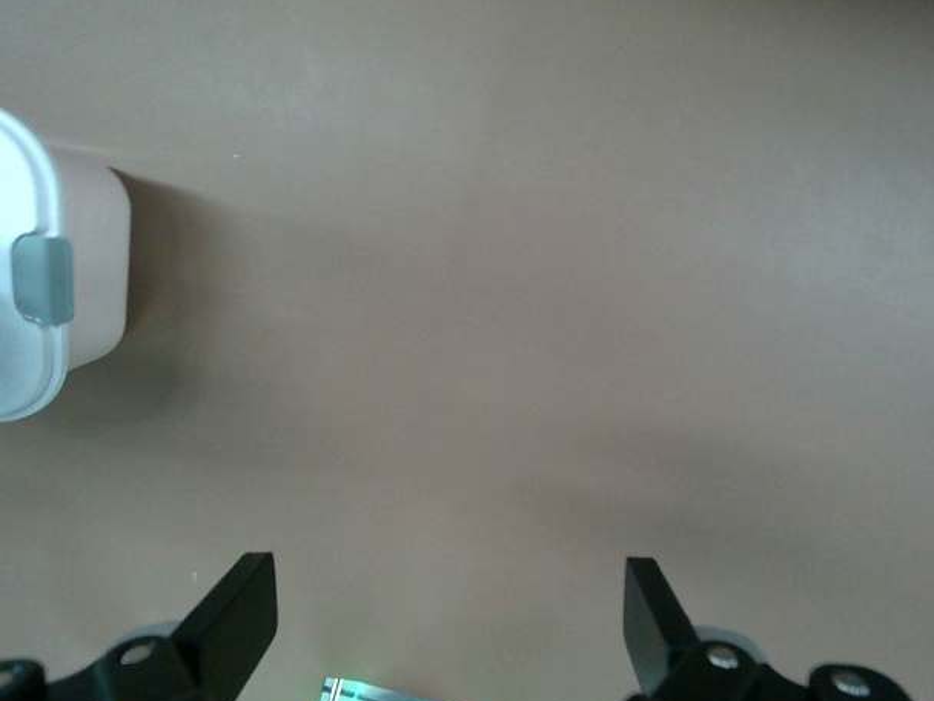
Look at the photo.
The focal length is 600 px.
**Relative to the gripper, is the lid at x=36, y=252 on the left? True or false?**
True.

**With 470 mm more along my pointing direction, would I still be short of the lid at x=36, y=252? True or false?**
False.

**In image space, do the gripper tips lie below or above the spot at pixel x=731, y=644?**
Above.

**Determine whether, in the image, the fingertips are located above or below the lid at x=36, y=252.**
Below.

